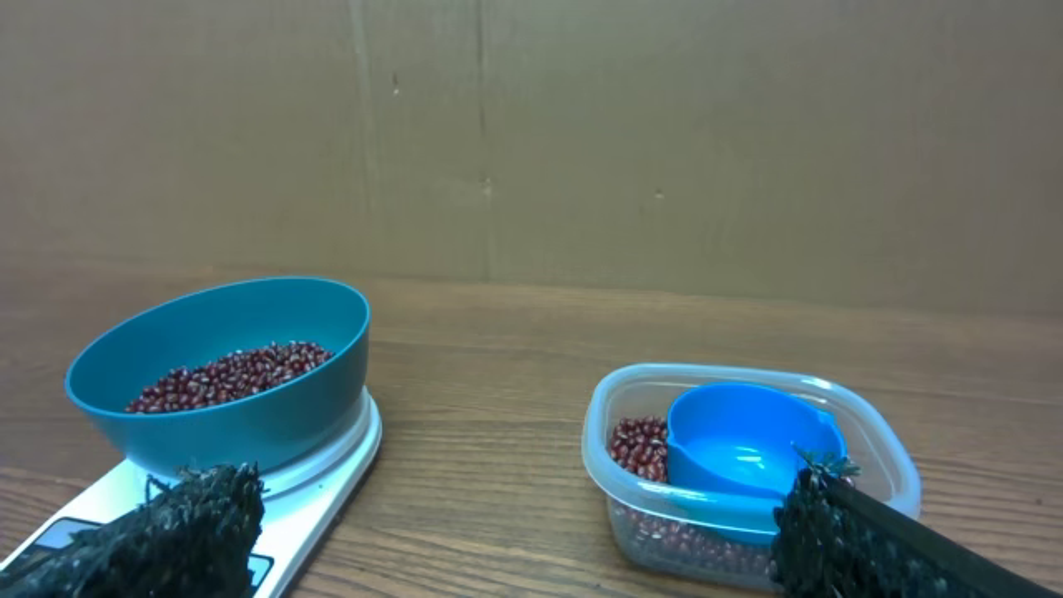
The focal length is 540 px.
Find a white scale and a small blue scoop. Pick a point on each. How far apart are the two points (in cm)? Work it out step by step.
White scale: pixel (311, 484), depth ≈ 32.1 cm
Small blue scoop: pixel (739, 424), depth ≈ 31.4 cm
Offset across the image ≈ 25.6 cm
Depth offset = 32.1 - 31.4 = 0.7 cm
Straight-line distance = sqrt(offset across the image^2 + depth offset^2) = sqrt(25.6^2 + 0.7^2) = 25.6 cm
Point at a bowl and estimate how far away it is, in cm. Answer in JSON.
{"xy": [263, 429], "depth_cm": 28.2}
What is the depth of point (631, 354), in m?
0.494
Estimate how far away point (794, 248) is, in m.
0.568
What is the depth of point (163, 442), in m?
0.263
